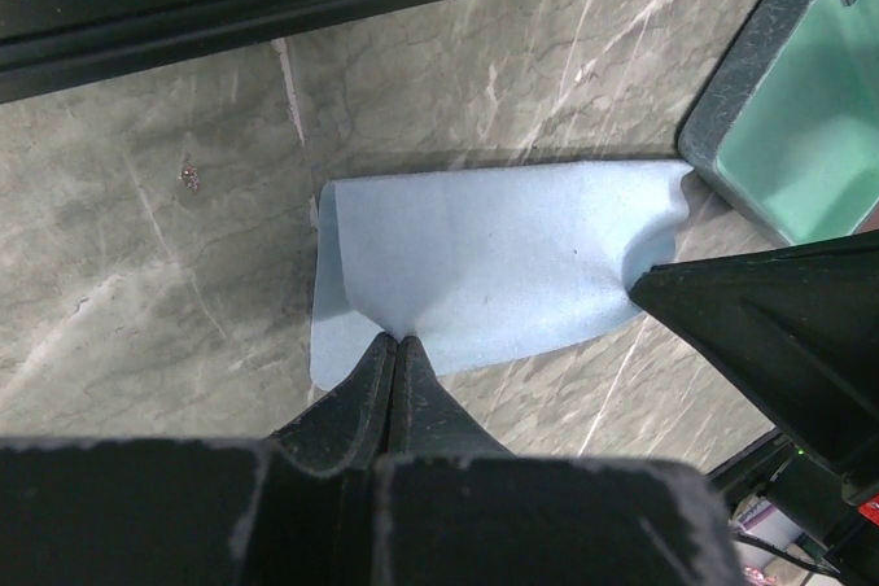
the light-blue cloth, width
(A) 4.7 inches
(B) 2.4 inches
(C) 1.3 inches
B
Say the depth of the light-blue cloth.
(A) 3.2 inches
(B) 6.4 inches
B
